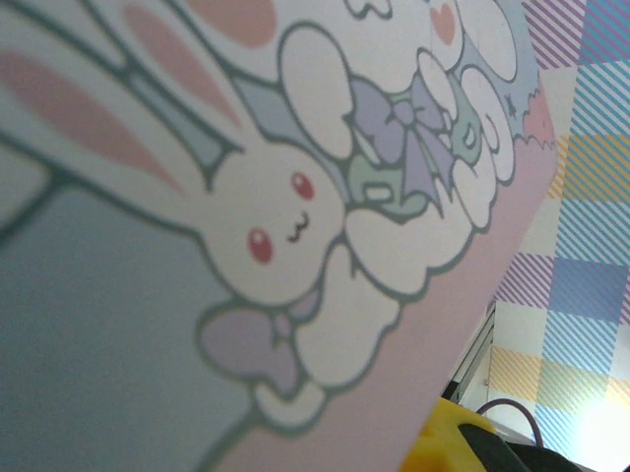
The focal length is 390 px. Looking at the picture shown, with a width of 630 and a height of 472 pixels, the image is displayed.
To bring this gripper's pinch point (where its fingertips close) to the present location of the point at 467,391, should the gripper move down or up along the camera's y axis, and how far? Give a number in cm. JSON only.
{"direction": "down", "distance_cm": 18.8}

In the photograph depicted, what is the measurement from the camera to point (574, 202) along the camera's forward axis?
0.538 meters

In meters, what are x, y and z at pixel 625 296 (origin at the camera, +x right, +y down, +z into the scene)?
(0.439, 0.082, 0.531)

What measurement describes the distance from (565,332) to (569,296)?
0.202ft

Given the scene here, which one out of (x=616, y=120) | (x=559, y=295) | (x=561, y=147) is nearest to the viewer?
(x=616, y=120)

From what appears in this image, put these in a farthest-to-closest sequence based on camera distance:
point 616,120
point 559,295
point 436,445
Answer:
point 559,295, point 616,120, point 436,445

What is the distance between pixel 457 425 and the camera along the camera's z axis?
0.062 m

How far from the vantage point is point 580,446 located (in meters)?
0.622

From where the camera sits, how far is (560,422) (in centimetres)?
63.0

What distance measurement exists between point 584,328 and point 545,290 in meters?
0.075

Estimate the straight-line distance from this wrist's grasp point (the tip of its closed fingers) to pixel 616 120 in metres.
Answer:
0.586

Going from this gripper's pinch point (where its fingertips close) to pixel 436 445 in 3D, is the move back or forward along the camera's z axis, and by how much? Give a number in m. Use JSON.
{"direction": "back", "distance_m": 0.036}

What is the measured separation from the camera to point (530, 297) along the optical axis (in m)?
0.606

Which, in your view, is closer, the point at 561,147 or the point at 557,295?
the point at 561,147

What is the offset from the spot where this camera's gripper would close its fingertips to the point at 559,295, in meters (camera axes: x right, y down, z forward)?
(0.378, 0.053, 0.487)

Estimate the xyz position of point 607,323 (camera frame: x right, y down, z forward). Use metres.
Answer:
(0.431, 0.124, 0.551)

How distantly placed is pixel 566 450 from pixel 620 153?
1.594ft

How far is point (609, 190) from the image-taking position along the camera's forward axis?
0.511 meters

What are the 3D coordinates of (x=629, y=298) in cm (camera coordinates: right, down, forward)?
(44.3, 8.5, 52.9)

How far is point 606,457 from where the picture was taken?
1.975 ft

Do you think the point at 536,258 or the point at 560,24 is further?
the point at 536,258

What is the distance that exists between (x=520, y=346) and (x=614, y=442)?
186mm

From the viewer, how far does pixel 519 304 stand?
2.032 ft

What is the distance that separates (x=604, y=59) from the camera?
1.573 feet

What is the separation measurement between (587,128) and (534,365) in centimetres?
37.6

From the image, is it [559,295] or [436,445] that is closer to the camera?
[436,445]

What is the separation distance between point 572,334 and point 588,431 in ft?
0.544
